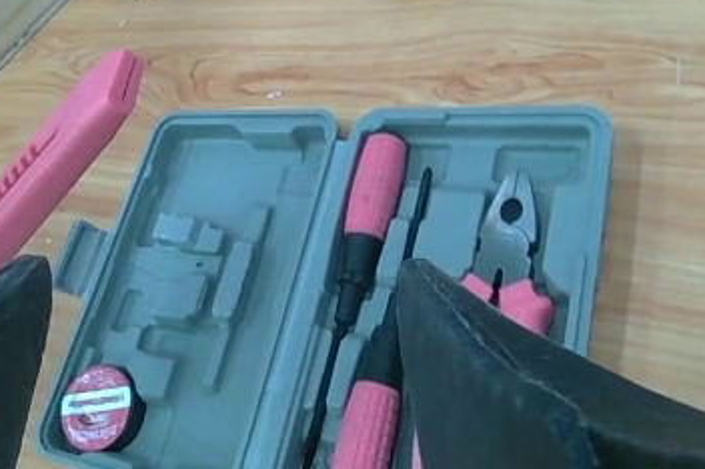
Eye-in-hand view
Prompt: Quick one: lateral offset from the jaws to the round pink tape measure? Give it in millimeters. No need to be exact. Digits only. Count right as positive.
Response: -68

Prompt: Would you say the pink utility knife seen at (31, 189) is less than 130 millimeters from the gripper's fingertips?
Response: Yep.

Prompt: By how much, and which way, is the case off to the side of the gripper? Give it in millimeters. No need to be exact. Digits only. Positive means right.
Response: -17

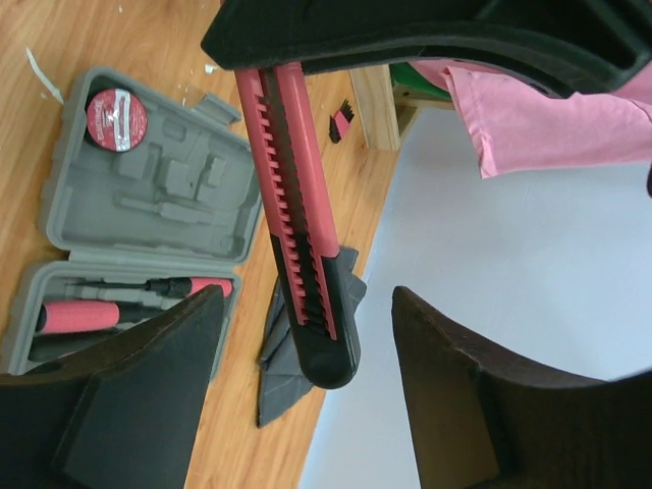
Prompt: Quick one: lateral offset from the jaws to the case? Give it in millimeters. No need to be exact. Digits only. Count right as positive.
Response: -121

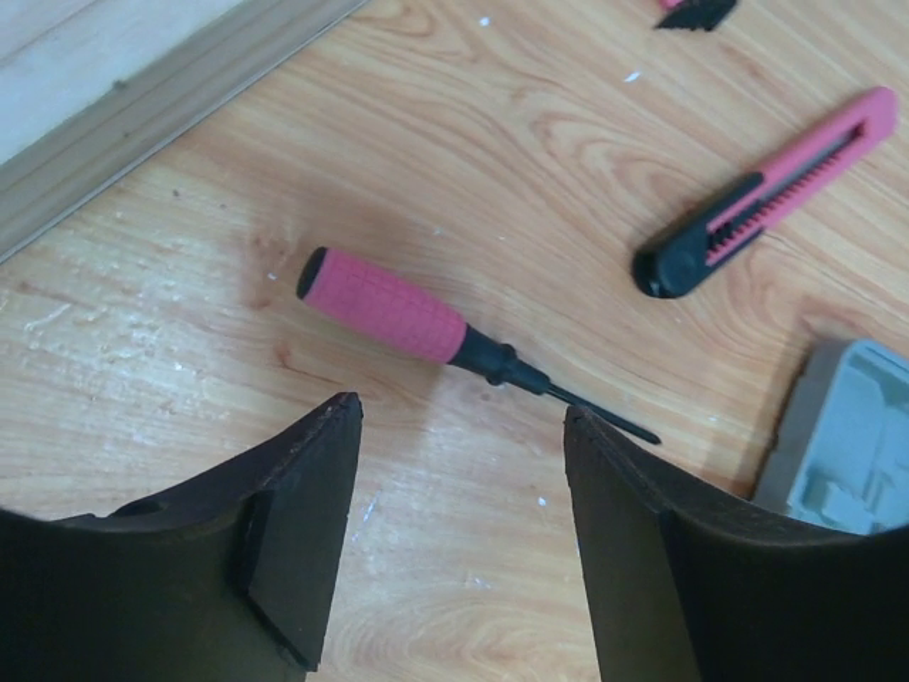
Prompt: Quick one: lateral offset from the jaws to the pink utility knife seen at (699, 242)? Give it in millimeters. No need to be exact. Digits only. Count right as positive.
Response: 92

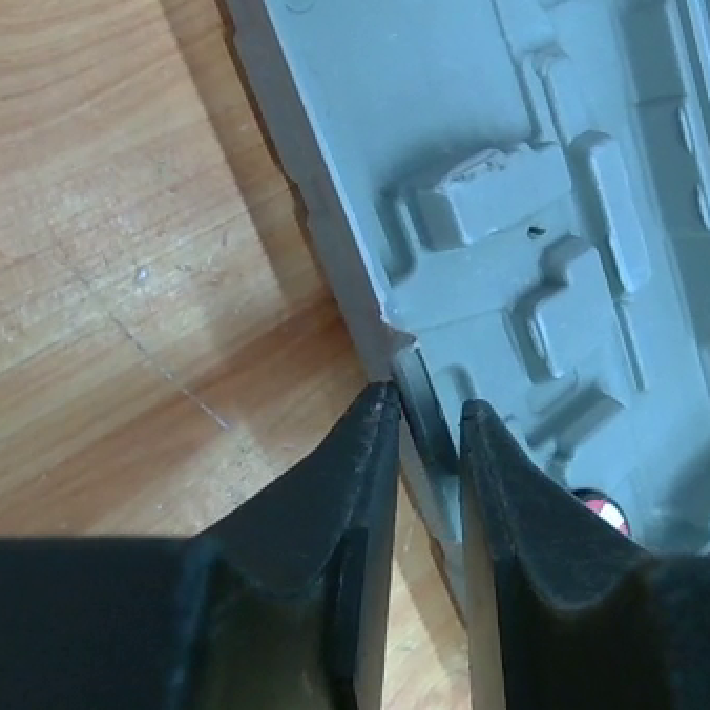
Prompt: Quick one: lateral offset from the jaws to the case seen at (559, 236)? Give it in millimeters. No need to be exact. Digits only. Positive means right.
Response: 31

